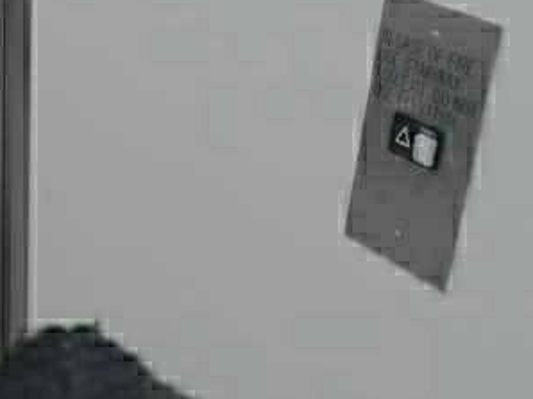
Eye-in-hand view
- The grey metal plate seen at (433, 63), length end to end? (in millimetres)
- 197 millimetres
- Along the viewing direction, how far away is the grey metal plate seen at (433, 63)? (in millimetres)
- 824 millimetres
